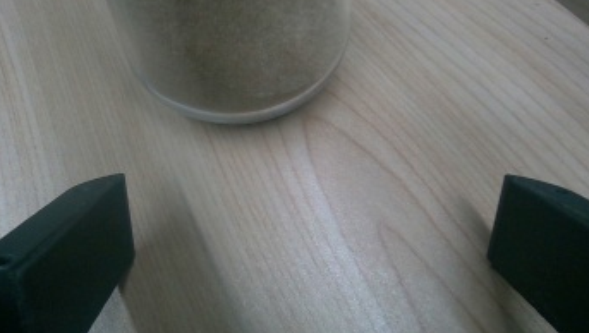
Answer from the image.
Q1. For the spot at pixel x=321, y=311 and the spot at pixel x=95, y=304, whose distance to the camera is larger?
A1. the spot at pixel x=321, y=311

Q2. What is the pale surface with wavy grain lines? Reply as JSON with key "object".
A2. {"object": "wooden tabletop"}

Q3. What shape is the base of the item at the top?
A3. Its base is round.

Q4. If you measured straight from the point at x=230, y=35 to the spot at pixel x=311, y=287 with a ruler, what would you get?
A4. 7.7 cm

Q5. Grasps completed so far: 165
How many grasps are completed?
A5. 165 grasps

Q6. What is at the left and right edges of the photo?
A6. Those are the two dark fingers of the gripper.

